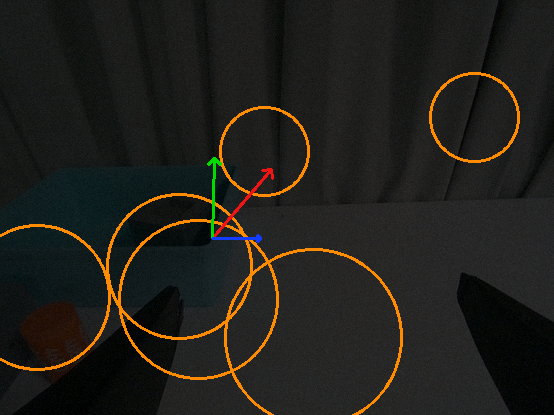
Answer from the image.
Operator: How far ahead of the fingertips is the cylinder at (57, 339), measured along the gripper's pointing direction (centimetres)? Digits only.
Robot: 14.3
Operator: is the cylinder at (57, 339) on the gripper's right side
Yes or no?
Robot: No.
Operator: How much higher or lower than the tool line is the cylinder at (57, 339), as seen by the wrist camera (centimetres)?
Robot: down 19.8
